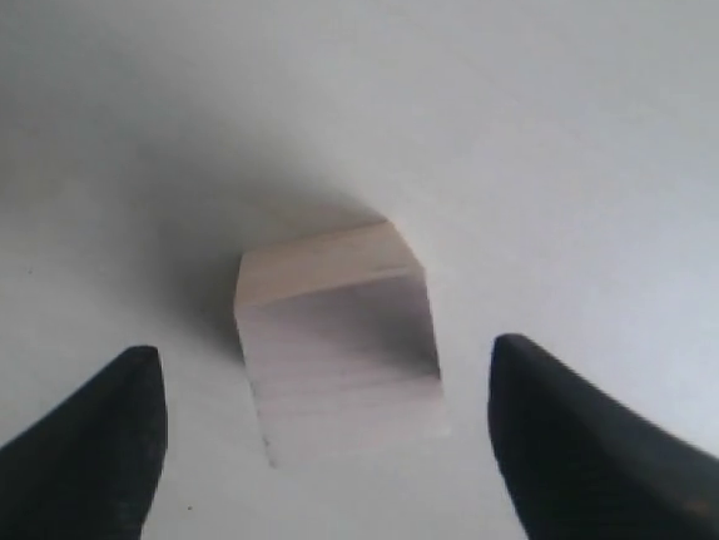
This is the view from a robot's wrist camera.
Relative to where the gripper currently aims, the smallest cube lies 3mm right and 4mm up.
The remaining forward travel before the fingers are even with the smallest cube is 8mm.
